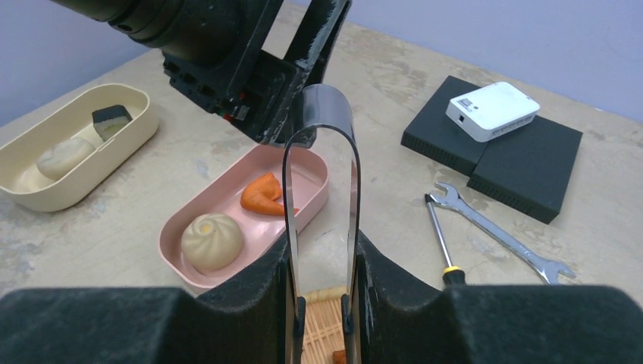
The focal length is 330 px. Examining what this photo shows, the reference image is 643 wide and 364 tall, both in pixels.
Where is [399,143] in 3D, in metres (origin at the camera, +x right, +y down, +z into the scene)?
(0.099, -0.059, 0.452)

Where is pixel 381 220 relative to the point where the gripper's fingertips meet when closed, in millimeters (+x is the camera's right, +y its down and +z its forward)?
(63, 12, 227)

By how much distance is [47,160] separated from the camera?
1.199ft

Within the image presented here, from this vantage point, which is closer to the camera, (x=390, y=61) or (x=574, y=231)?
(x=574, y=231)

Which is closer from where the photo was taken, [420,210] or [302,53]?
[302,53]

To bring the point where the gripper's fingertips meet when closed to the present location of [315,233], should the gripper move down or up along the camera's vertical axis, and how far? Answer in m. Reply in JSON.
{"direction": "down", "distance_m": 0.025}

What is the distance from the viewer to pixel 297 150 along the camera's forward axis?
1.293ft

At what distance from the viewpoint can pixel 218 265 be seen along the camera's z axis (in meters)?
0.318

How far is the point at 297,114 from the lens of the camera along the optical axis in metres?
0.082

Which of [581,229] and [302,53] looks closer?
[302,53]

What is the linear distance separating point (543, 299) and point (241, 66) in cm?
18.5

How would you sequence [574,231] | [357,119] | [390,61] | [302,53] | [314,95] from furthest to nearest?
[390,61], [357,119], [574,231], [302,53], [314,95]

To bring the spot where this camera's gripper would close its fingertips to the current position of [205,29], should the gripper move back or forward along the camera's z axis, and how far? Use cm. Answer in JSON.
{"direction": "forward", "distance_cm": 1.9}

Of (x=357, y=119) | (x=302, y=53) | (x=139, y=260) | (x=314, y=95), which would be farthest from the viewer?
(x=357, y=119)

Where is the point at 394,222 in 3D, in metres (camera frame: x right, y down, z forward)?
(0.076, 0.041, 0.374)

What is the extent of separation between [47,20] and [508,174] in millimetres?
656

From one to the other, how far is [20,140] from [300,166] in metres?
0.334

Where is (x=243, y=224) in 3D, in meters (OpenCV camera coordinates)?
(-0.093, 0.041, 0.363)

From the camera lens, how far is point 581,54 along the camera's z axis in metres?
0.484

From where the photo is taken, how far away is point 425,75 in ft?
1.815

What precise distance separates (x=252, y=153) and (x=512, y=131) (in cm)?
34.0

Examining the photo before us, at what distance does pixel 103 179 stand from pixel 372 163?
331 millimetres

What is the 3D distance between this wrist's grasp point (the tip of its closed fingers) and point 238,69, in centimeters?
11.0

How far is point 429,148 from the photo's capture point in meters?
0.424

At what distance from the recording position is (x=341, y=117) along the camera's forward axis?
81 mm

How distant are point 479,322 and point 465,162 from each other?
40.6 cm

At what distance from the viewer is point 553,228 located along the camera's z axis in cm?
37.4
